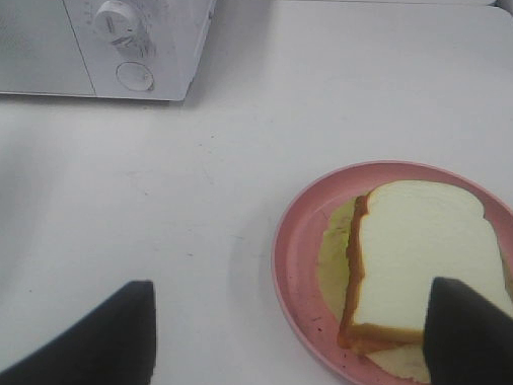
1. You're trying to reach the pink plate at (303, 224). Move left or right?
Right
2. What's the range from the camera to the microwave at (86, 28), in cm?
47 centimeters
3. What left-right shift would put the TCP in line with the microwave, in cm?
Left 18 centimeters
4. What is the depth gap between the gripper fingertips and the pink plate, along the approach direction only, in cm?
29 centimeters
